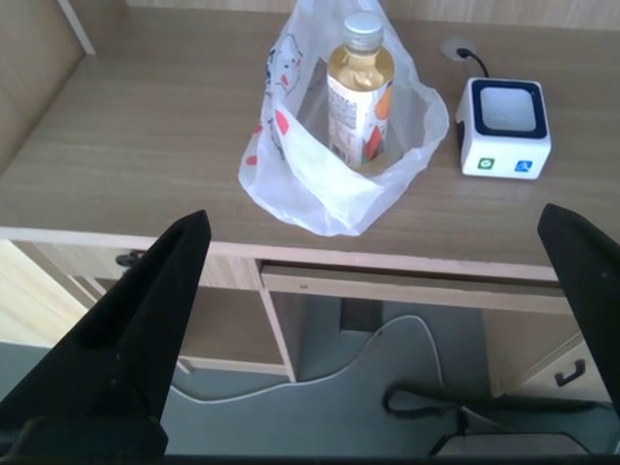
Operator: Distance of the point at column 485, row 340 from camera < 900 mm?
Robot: no
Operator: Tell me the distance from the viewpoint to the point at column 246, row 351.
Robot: 1012 mm
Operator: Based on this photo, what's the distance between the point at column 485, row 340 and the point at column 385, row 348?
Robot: 268 mm
